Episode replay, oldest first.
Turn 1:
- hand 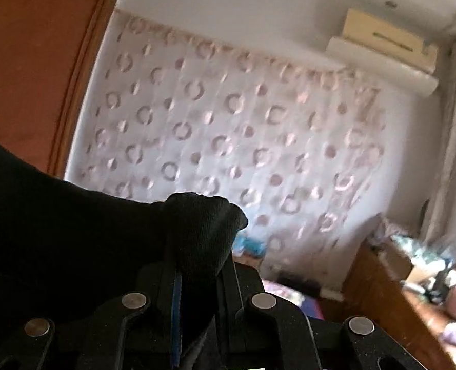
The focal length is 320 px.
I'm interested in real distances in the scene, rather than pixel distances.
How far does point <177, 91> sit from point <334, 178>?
1.33 m
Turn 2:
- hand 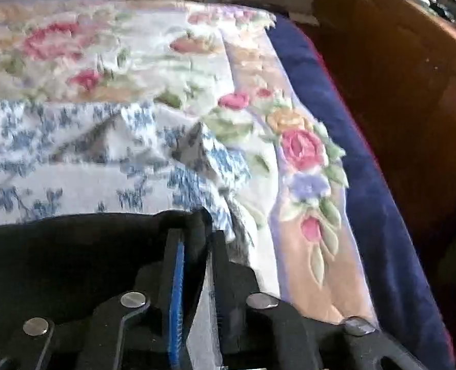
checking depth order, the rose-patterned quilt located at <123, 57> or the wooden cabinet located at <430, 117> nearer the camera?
The rose-patterned quilt
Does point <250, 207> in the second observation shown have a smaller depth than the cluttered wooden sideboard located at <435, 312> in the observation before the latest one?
Yes
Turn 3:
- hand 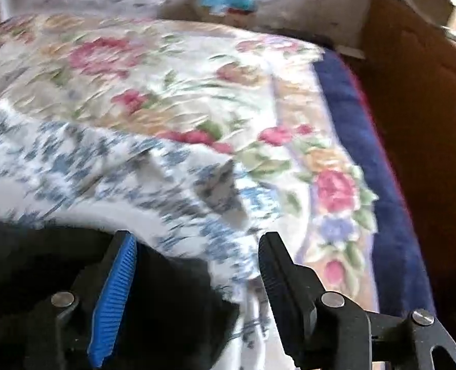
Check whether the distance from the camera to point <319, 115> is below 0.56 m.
No
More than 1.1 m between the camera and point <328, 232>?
No
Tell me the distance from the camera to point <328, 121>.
0.85 m
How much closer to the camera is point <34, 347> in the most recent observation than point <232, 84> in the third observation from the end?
2.19 m
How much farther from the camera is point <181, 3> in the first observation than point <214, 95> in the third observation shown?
1.35 m
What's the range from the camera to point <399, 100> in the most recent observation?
1.36 m
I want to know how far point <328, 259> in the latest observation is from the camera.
0.56 m
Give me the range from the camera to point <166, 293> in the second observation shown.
0.08 m
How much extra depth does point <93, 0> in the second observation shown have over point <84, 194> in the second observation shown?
0.82 m
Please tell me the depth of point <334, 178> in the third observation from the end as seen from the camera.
2.25 m
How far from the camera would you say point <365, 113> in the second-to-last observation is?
1.35 m
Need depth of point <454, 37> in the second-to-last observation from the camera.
0.79 m
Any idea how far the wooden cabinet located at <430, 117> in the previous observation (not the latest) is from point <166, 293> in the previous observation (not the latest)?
1.19 m
